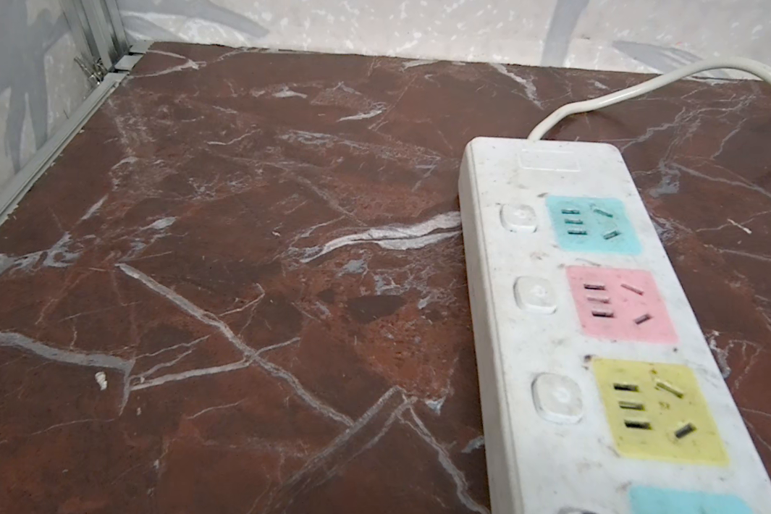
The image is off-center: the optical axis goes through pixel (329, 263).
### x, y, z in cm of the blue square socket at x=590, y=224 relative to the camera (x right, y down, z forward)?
(11.6, -1.7, 21.7)

